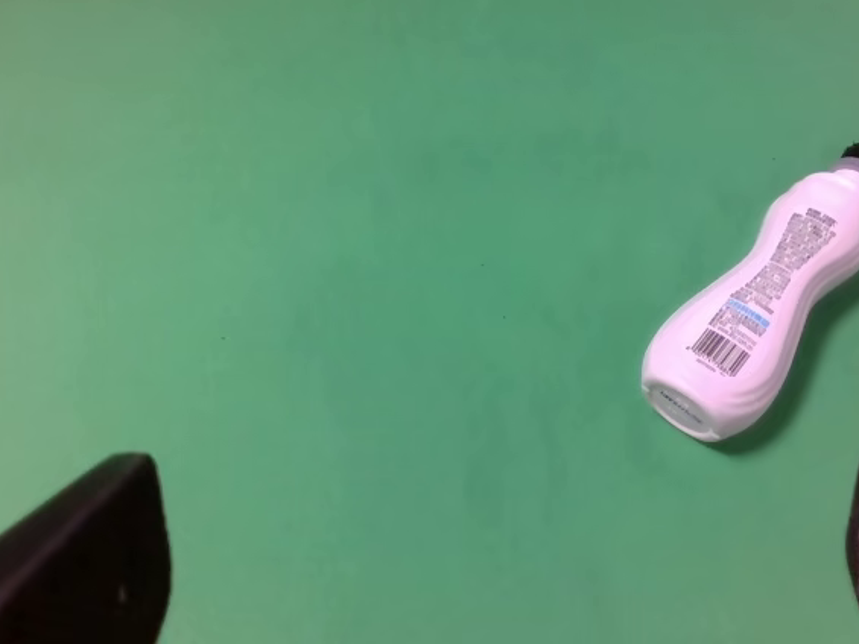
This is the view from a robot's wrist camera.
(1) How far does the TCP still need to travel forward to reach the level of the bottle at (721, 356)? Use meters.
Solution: 0.198 meters
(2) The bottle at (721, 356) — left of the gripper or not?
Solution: nope
